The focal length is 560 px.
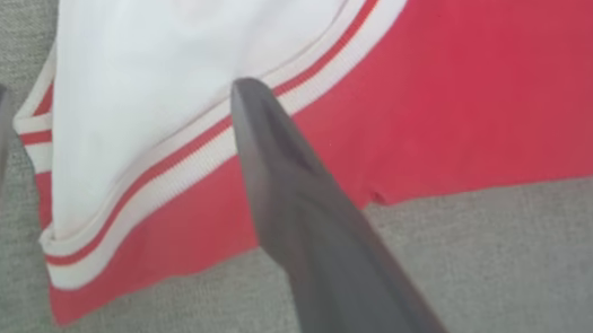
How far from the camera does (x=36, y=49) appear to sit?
0.158m

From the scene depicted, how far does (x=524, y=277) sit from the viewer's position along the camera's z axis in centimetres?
23.9

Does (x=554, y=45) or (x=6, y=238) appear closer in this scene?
(x=6, y=238)

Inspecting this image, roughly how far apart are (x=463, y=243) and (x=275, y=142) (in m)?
0.150

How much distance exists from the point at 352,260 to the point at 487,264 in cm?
16.6

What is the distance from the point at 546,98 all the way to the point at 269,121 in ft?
0.542

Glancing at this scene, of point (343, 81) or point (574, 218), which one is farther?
point (574, 218)

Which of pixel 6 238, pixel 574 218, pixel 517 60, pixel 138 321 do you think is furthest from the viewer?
pixel 574 218

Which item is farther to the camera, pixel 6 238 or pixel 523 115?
pixel 523 115

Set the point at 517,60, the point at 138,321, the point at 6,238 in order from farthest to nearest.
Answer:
the point at 517,60 > the point at 138,321 > the point at 6,238

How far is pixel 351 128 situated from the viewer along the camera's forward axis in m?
0.184

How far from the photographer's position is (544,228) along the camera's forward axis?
243mm

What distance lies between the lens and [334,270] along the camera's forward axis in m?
0.077

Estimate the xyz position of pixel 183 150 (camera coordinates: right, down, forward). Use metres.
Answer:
(-0.032, -0.004, 0.162)

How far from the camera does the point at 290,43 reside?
0.172 m

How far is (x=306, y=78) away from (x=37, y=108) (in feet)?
0.273

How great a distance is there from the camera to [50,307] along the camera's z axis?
0.530ft

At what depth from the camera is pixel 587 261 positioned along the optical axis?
25.3 centimetres

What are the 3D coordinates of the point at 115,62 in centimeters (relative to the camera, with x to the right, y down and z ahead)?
(-4.9, -2.8, 14.8)

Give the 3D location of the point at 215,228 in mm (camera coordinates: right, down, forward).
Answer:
(-25, 19, 174)

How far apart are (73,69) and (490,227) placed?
162 millimetres

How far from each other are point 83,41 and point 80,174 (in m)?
0.037

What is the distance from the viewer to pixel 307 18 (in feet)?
0.565
